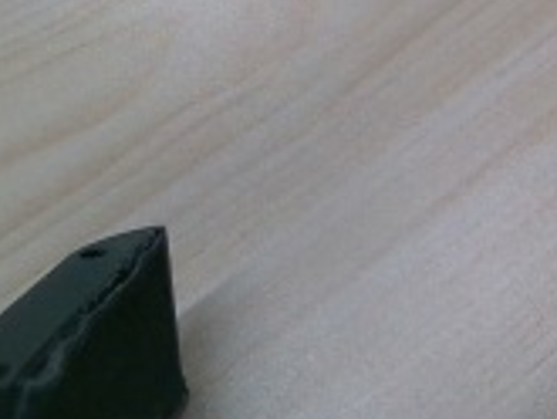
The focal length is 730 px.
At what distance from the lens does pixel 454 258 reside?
0.110 meters

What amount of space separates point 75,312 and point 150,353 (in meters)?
0.015

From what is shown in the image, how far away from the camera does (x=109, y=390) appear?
7.3 cm

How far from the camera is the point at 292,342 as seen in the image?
10.6 cm

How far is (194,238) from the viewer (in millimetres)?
117

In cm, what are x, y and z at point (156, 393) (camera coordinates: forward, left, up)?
(8.5, 1.3, -2.1)

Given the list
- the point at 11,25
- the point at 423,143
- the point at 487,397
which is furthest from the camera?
the point at 11,25

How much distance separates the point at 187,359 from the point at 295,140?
1.59 inches

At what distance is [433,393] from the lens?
0.328ft

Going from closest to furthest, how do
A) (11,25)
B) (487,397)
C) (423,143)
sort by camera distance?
(487,397)
(423,143)
(11,25)

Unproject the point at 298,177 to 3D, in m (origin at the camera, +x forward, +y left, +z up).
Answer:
(0.120, -0.004, 0.005)

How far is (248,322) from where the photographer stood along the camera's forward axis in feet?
0.357

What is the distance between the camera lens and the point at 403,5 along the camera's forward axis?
13.6 centimetres

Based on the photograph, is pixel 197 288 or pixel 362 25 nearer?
pixel 197 288

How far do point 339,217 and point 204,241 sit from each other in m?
0.021

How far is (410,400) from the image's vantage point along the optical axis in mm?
100

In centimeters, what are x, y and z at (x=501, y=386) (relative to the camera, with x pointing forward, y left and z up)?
(9.9, -3.1, -2.5)

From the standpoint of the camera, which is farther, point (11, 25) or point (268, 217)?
point (11, 25)

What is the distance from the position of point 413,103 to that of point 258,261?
39 millimetres

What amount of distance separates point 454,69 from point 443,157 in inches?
0.74

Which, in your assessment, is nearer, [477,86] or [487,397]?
[487,397]

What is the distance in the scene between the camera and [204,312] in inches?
4.35

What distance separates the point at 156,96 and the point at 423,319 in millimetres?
61
